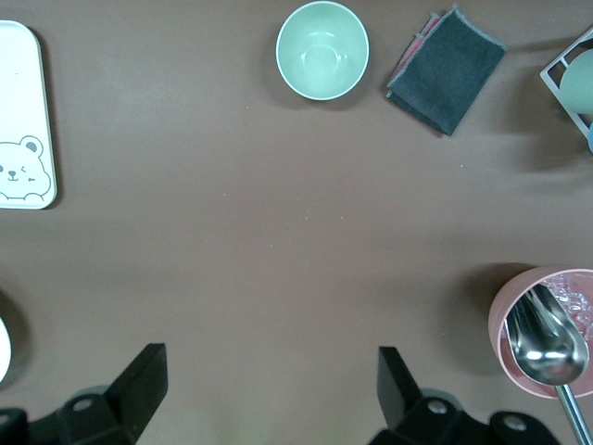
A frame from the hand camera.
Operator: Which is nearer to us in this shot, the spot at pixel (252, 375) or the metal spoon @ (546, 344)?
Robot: the metal spoon @ (546, 344)
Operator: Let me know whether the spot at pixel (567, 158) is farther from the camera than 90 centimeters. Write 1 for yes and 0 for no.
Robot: 0
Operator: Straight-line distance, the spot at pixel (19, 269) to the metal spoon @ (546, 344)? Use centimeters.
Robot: 82.5 centimeters
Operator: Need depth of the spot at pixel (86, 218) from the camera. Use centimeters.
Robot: 56.1 centimeters
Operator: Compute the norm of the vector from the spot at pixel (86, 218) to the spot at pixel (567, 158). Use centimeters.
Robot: 73.9 centimeters
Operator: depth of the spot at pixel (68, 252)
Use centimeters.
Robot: 57.3 centimeters
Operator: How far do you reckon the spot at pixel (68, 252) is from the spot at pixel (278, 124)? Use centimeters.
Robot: 39.5 centimeters
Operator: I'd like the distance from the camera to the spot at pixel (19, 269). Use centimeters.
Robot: 58.1 centimeters
